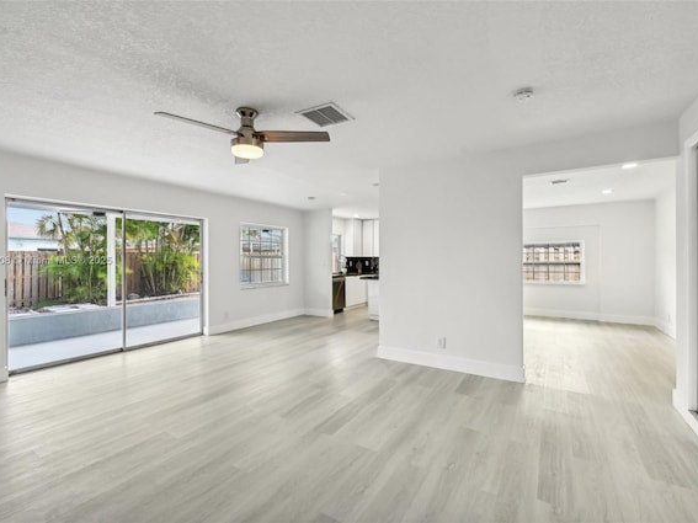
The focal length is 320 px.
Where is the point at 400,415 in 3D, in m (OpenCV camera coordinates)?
(0.44, 1.31, 2.74)

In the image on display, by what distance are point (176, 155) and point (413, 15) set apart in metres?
3.12

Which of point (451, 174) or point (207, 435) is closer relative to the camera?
point (207, 435)

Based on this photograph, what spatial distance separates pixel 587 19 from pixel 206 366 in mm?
4631

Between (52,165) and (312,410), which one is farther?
(52,165)

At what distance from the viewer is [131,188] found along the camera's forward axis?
185 inches

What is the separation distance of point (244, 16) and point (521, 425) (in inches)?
129

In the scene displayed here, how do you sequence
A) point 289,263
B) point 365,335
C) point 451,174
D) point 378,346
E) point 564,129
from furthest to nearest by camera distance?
point 289,263, point 365,335, point 378,346, point 451,174, point 564,129

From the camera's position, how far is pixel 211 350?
482cm

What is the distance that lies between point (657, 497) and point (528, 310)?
6324 mm

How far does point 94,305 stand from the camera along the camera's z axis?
225 inches

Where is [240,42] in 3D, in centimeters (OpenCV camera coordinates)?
(-60, -121, 178)

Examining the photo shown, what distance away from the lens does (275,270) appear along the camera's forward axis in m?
7.48

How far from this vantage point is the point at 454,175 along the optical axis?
3.86m

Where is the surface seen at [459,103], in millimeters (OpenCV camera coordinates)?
(865, -1231, 2530)

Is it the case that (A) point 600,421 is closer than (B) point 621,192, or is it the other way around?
(A) point 600,421

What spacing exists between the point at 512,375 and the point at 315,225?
5.49 metres

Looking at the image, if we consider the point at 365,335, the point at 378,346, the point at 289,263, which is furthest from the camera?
the point at 289,263

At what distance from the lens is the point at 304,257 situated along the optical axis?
8.06 metres

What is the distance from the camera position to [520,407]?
2860mm

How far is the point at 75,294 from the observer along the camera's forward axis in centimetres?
541

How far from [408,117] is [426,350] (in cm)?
269

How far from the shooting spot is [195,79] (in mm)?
2150
